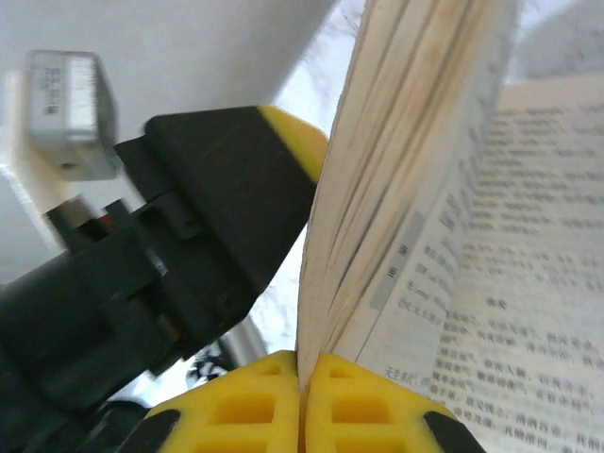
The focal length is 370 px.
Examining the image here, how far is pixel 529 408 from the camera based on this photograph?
0.576ft

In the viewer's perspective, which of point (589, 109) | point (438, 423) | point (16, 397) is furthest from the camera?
point (589, 109)

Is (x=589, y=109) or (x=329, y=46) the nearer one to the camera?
(x=589, y=109)

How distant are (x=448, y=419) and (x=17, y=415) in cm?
11.1

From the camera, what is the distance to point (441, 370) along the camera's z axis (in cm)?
20.2

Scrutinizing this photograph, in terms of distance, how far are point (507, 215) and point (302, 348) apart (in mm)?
167

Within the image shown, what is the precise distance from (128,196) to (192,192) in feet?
1.25

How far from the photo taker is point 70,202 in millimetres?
112

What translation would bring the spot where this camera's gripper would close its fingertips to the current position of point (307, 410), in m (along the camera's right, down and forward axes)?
(0.000, -0.004, -0.028)

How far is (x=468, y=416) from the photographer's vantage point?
0.620ft

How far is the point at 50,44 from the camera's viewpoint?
0.31m

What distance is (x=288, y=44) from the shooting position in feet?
1.28

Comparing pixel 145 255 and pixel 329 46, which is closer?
pixel 145 255

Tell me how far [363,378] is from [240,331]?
0.28 meters

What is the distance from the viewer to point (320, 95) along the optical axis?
325 mm

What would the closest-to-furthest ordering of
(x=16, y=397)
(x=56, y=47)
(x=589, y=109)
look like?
(x=16, y=397) < (x=589, y=109) < (x=56, y=47)

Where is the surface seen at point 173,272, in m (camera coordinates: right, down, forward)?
(-0.036, 0.012, 0.102)

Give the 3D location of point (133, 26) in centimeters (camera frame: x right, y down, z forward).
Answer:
(-15.0, -18.1, 32.9)

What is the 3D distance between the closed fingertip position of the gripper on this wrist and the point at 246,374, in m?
0.02

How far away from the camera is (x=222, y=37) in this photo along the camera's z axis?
1.215 ft

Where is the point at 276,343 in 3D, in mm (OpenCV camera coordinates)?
(-21, 95, 310)

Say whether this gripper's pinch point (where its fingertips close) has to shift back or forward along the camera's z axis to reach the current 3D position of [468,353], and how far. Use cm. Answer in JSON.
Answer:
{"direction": "forward", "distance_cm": 10.4}

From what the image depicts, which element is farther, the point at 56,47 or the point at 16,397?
the point at 56,47

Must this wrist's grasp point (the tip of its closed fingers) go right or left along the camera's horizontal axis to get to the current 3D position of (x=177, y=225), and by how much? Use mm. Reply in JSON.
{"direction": "left", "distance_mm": 36}

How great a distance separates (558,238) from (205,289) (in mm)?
175

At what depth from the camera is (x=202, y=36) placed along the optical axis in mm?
361
